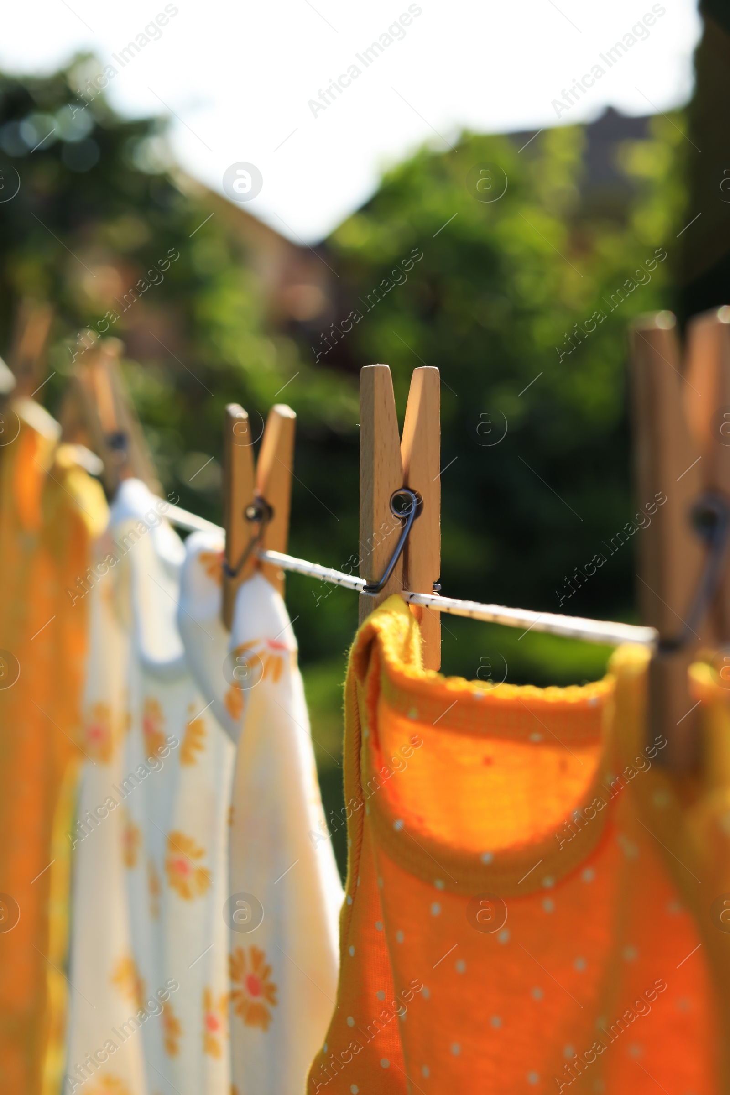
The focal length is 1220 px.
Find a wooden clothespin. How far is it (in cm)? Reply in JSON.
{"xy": [388, 479], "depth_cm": 27.4}
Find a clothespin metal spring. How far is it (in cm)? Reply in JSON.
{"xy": [401, 544], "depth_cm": 27.6}
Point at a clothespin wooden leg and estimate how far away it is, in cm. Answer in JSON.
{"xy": [664, 529], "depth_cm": 20.2}
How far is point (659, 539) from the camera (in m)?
0.20
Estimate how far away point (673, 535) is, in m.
0.20
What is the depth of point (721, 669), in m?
0.21
